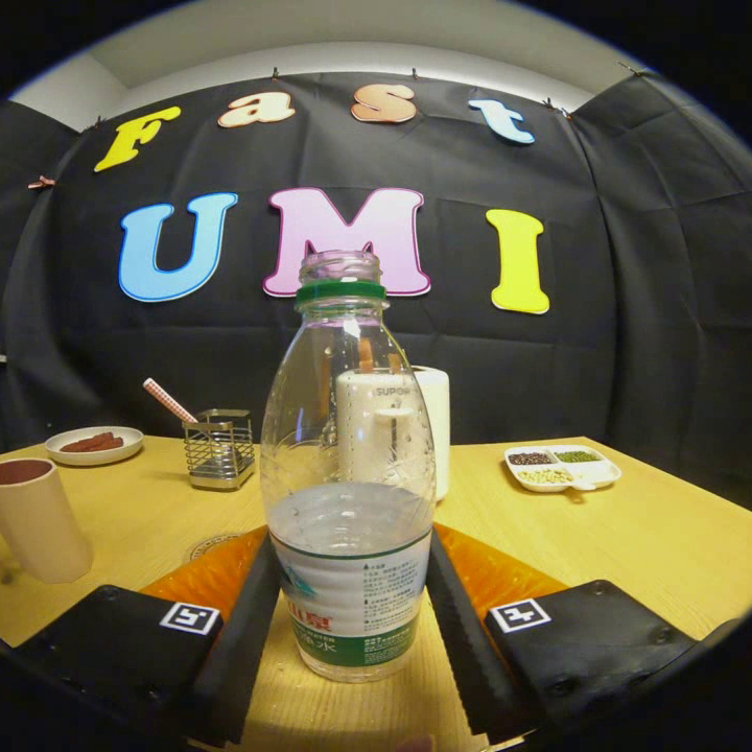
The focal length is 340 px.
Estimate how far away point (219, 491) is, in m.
0.38
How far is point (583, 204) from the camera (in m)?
0.65
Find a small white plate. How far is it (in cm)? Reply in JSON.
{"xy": [74, 457], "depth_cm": 40.4}
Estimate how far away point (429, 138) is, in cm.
63.7
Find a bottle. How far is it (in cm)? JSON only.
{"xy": [348, 440], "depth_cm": 10.5}
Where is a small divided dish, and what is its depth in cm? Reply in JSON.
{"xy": [547, 473], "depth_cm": 37.3}
